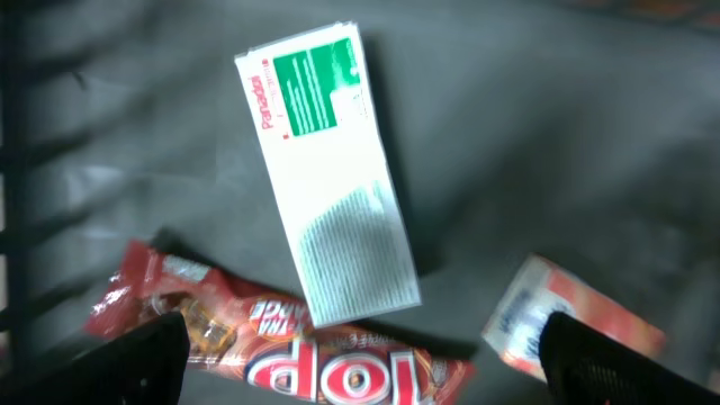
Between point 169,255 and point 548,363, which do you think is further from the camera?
point 169,255

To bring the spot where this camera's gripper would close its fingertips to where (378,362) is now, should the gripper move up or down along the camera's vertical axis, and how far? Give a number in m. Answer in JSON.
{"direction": "down", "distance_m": 0.046}

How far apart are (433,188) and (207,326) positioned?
0.424 ft

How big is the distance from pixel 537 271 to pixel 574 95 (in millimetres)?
94

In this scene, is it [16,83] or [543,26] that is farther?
[543,26]

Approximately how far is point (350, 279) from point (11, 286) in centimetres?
15.4

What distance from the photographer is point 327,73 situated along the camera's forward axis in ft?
0.496

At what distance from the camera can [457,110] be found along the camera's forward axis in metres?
0.183

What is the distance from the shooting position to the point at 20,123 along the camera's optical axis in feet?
0.517

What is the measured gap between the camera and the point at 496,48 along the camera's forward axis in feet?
0.594

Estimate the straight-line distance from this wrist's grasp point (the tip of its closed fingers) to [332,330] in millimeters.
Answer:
95

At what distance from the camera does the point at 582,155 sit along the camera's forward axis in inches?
7.62

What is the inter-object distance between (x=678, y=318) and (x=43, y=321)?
1.113ft

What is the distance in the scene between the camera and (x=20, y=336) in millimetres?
169

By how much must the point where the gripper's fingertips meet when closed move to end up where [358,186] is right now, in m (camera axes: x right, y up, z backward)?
(-0.001, 0.041, -0.066)

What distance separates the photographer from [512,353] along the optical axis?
187 millimetres

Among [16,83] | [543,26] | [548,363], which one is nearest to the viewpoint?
[548,363]

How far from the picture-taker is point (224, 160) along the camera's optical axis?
176 mm

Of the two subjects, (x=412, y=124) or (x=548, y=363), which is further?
(x=412, y=124)

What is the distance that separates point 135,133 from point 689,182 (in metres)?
0.291

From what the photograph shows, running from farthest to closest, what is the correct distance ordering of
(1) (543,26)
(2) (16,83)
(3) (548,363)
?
1. (1) (543,26)
2. (2) (16,83)
3. (3) (548,363)

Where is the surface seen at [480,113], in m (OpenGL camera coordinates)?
(0.060, 0.046, -0.185)

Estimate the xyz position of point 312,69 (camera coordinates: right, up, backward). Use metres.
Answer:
(-0.021, 0.055, -0.151)

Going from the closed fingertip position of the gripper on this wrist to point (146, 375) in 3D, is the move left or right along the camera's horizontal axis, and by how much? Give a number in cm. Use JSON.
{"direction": "left", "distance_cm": 4.8}

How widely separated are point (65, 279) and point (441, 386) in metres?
0.193

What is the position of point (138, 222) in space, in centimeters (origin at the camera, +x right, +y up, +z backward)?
(-10.8, -0.9, -17.6)

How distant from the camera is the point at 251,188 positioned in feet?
0.588
